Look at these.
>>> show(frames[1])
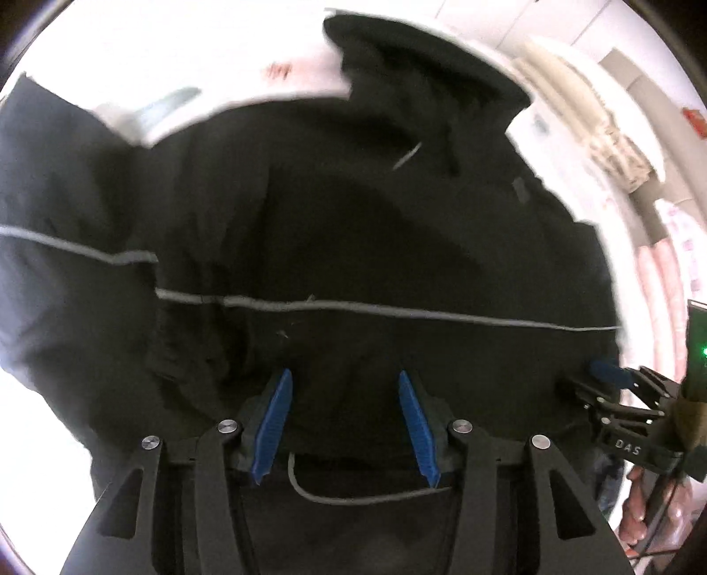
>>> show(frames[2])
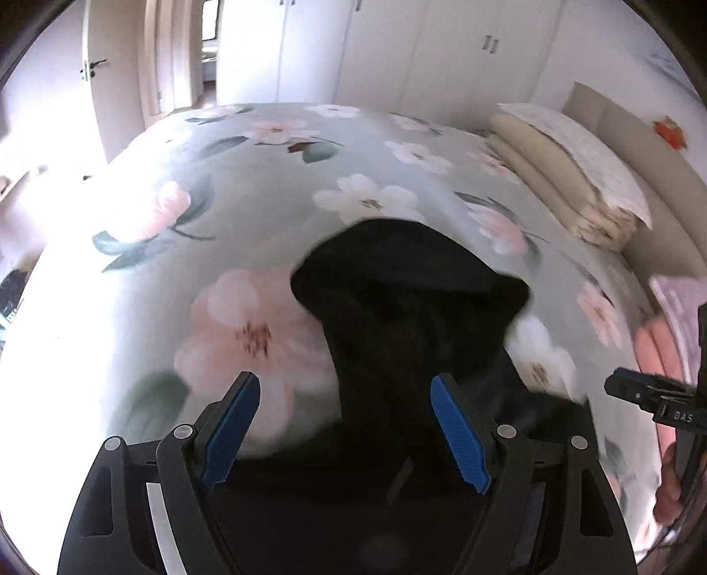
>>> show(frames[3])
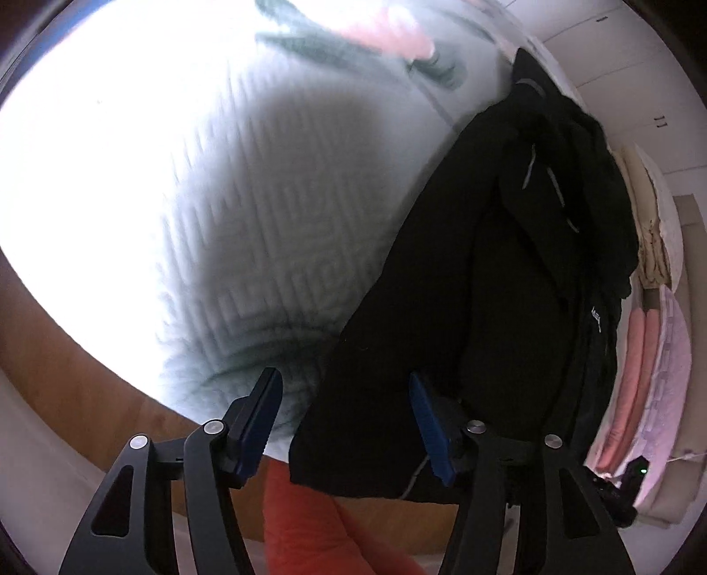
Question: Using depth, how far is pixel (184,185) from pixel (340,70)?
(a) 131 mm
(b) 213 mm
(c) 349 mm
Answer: (a)

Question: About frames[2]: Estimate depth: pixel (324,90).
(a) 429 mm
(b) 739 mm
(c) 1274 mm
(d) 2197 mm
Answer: (c)

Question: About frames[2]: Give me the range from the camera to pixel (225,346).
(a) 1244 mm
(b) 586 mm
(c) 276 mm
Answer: (c)

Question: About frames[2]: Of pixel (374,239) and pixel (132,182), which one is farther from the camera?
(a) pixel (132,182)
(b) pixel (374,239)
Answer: (a)

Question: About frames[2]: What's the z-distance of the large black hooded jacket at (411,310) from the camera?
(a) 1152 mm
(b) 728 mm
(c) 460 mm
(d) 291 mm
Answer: (d)

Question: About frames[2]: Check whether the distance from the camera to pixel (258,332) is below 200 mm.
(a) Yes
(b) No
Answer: (b)

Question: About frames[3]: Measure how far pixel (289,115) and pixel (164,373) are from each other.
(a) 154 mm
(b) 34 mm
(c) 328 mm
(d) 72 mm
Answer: (a)

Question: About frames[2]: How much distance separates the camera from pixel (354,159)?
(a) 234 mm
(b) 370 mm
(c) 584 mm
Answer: (c)

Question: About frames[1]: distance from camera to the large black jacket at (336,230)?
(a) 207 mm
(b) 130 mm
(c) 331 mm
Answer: (b)

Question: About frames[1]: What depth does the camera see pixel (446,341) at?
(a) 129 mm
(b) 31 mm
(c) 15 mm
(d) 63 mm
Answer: (a)

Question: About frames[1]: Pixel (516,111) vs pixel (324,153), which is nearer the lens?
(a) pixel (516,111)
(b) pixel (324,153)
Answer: (b)

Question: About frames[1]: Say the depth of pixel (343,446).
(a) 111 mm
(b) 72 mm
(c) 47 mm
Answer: (a)

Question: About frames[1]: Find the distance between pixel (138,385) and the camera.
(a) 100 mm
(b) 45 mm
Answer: (a)

